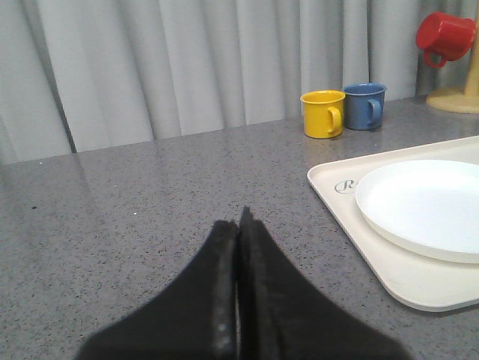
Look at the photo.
the round white plate vs the blue mug, which is further away the blue mug
The blue mug width? Use cm. 6.2 centimeters
What's the depth to the tray? Use cm. 31.8 centimeters
